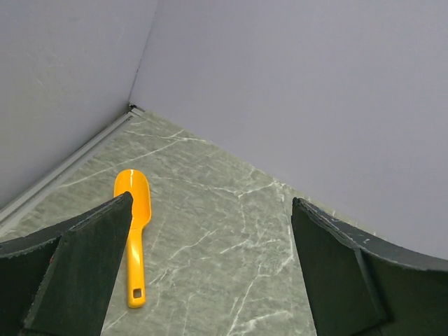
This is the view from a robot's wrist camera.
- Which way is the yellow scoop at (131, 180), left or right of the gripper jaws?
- Left.
